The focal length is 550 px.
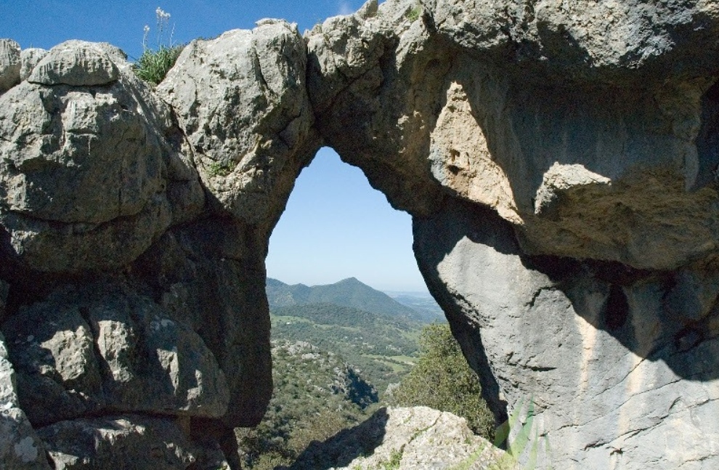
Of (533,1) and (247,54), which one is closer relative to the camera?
(533,1)

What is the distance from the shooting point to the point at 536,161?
8711 mm

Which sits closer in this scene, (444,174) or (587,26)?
(587,26)

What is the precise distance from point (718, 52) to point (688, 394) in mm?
5741

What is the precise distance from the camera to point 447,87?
998 centimetres

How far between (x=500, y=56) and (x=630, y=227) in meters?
3.55

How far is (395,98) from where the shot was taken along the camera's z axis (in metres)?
10.1

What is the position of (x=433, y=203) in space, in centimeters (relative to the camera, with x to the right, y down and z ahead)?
(157, -66, 1162)

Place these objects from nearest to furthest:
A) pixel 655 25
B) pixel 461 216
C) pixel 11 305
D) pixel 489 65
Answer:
pixel 655 25 < pixel 11 305 < pixel 489 65 < pixel 461 216

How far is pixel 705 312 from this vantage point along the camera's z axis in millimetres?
9148

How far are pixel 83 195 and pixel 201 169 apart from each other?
7.72 feet

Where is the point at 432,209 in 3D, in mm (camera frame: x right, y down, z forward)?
(1557, -542, 11648)

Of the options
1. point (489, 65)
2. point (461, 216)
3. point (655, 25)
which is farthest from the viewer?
point (461, 216)

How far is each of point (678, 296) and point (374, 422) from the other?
635 cm

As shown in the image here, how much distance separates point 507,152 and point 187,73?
573 cm

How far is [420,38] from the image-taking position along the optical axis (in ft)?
31.3

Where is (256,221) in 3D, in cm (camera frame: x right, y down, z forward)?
(-191, -26, 1012)

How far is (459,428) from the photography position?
35.4 feet

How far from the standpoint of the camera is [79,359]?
284 inches

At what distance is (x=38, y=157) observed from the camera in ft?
23.4

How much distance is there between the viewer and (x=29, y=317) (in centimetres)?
744

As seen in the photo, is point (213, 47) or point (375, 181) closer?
point (213, 47)

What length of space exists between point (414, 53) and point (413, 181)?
8.92 ft
